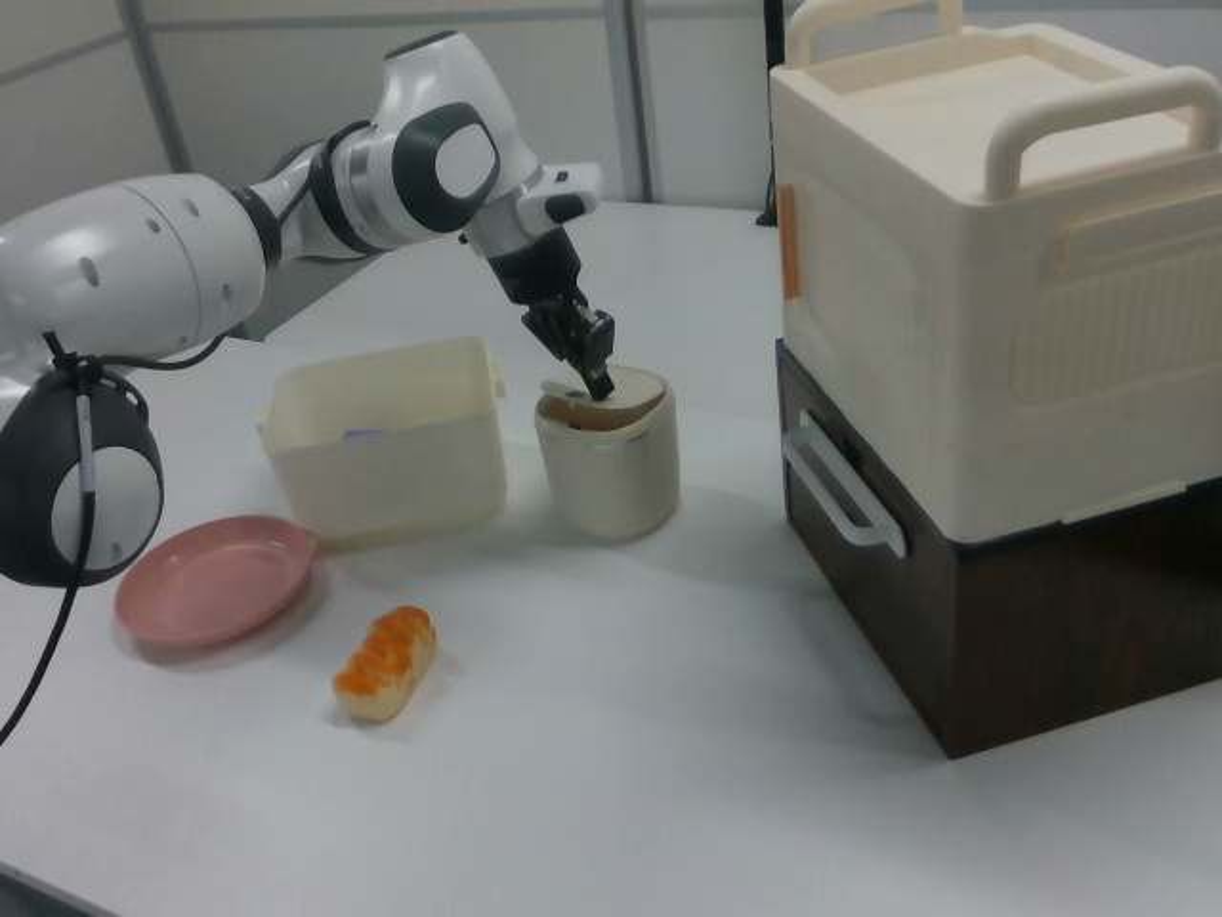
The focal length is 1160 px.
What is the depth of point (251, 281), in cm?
73.7
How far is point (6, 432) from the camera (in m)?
0.601
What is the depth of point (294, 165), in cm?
93.4
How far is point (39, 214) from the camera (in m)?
0.663
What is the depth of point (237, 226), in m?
0.726
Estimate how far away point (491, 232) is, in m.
0.984
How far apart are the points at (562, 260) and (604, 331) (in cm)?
7.2
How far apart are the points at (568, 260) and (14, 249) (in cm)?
48.8
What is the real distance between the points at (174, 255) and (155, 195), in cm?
4.1
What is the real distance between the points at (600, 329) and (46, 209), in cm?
47.8
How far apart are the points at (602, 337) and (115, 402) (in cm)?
48.7
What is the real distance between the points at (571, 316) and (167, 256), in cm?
41.9
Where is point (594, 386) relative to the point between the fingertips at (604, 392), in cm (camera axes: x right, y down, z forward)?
-0.9, -0.4, -1.7
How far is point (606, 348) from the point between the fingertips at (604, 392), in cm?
6.2
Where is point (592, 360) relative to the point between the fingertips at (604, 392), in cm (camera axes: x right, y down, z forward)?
-1.0, -2.6, -6.0
